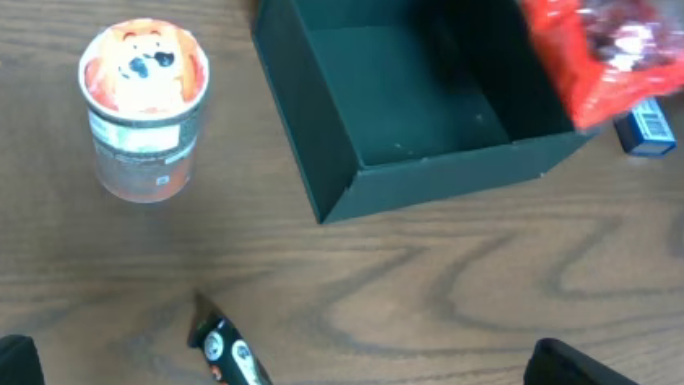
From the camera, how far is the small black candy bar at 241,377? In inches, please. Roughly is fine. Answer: About 11 in.
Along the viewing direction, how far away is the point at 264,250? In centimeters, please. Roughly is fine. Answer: About 36 cm from the camera.
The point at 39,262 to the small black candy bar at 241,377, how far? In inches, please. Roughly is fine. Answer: About 6 in apart.
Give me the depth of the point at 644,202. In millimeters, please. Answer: Around 495 mm.
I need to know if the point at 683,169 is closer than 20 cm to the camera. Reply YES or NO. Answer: NO
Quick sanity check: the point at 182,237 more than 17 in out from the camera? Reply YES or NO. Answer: NO
